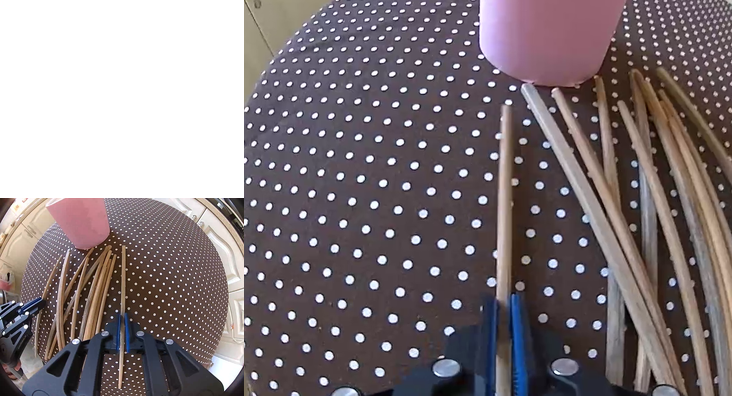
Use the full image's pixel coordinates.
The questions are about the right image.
What's the distance from my viewpoint to the spot at pixel (x=465, y=33)? Reply in plain English. -> It's about 7.7 inches away.
Depth to the spot at pixel (x=476, y=271), please. Reply in plain English. -> Roughly 5.2 inches from the viewpoint.
is the spot at pixel (x=508, y=178) closer than 12 inches to the camera -> Yes.
Quick one: depth of the spot at pixel (x=460, y=55)? Reply in plain English. -> I'd say 7.4 inches.
